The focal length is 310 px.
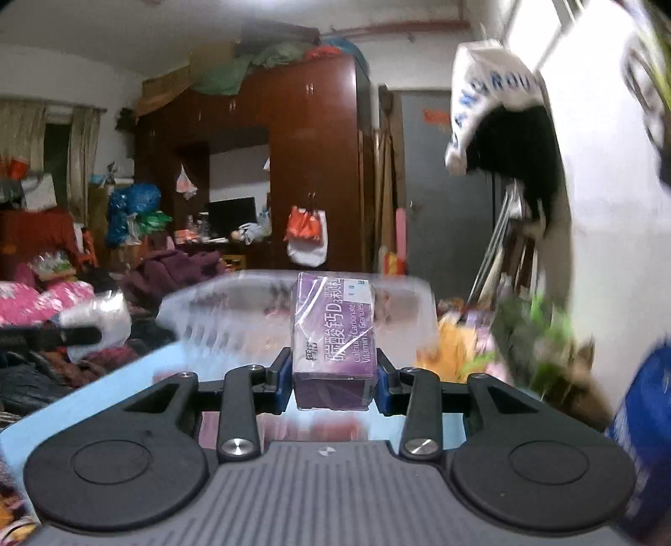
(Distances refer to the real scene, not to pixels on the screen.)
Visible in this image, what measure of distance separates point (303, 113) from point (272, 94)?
1.253 ft

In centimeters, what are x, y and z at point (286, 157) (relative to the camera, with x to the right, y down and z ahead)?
(-38.2, -104.5, 248.4)

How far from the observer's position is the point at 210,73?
2500 mm

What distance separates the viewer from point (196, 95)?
2611 millimetres

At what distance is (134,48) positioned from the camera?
2442 mm

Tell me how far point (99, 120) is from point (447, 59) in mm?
4123

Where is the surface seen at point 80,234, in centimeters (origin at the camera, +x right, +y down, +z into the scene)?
(-286.1, -52.4, 267.6)

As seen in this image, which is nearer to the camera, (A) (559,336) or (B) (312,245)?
(A) (559,336)

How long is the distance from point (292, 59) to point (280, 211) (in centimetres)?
142.1

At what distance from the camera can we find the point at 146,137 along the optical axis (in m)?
2.92

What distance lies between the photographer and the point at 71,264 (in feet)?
7.48

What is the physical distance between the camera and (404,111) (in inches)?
94.96

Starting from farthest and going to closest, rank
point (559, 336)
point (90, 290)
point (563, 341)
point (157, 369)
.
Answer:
point (90, 290), point (563, 341), point (559, 336), point (157, 369)

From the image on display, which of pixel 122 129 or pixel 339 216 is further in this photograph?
pixel 122 129

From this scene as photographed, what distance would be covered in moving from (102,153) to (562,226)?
14.821 feet

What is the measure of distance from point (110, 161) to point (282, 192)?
8.506 feet

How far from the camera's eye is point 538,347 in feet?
2.65

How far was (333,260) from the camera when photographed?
252.7 centimetres

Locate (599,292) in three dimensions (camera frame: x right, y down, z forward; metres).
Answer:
(0.809, 0.036, 0.684)

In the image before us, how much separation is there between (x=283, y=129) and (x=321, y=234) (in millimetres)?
991

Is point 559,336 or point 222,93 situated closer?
point 559,336

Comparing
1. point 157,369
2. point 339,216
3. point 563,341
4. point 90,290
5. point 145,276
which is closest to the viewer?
point 157,369

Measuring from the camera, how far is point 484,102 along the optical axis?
926mm
